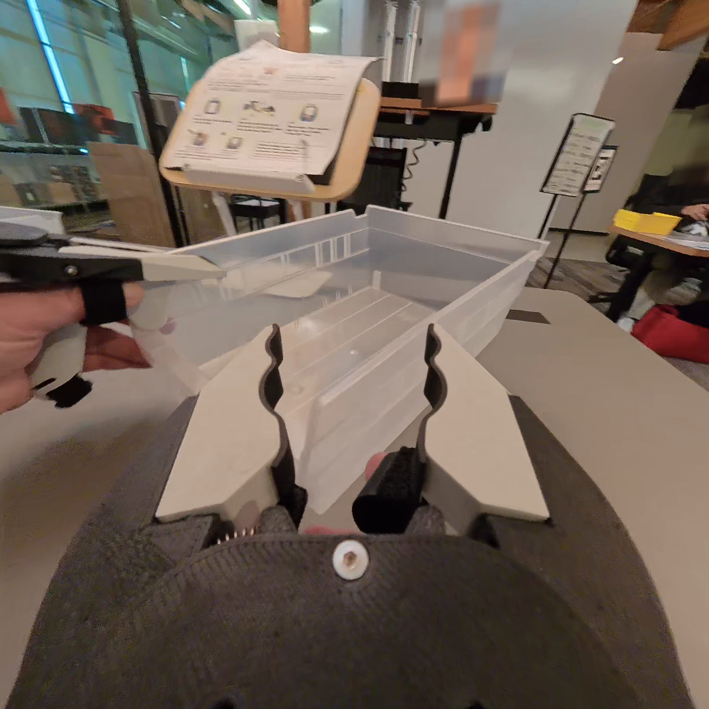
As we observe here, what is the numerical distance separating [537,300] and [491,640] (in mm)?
644

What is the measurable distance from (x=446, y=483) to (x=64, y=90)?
697.6cm

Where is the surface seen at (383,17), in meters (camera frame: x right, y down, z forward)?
(0.313, -3.694, 3.257)

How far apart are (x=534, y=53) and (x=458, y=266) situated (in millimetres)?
4758

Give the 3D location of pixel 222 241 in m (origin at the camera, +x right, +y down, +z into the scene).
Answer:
(-0.113, -0.097, 0.255)

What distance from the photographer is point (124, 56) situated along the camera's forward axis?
14.787 ft

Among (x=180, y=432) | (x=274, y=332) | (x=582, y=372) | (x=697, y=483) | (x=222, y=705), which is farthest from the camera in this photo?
(x=582, y=372)

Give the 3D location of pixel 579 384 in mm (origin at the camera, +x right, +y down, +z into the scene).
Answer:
(260, 35, 344)

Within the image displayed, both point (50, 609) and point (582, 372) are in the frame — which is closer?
point (50, 609)

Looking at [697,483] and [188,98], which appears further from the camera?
[188,98]

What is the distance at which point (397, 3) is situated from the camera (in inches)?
123.46

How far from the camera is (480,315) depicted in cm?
22.0

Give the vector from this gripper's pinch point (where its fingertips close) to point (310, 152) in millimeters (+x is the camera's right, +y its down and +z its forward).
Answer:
(-69, -298, 308)

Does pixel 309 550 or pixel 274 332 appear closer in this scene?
pixel 309 550

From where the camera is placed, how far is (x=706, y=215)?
1.907m

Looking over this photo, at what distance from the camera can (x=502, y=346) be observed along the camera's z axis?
15.99 inches

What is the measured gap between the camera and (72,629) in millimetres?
45

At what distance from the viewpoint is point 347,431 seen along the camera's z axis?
0.151m

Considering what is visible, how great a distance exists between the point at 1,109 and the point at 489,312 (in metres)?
6.349

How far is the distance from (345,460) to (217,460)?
0.107m

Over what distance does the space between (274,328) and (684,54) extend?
27.817 ft

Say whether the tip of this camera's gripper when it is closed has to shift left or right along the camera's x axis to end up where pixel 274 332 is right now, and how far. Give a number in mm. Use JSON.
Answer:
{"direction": "left", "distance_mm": 33}

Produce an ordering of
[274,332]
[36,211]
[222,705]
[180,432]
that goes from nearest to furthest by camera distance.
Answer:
[222,705], [180,432], [274,332], [36,211]

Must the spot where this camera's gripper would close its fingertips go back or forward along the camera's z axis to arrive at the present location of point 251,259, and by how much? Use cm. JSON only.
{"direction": "forward", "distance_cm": 12.6}

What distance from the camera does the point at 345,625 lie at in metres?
0.042

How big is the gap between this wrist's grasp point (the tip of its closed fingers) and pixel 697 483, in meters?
0.310

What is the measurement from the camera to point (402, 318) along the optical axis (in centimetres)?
34.1
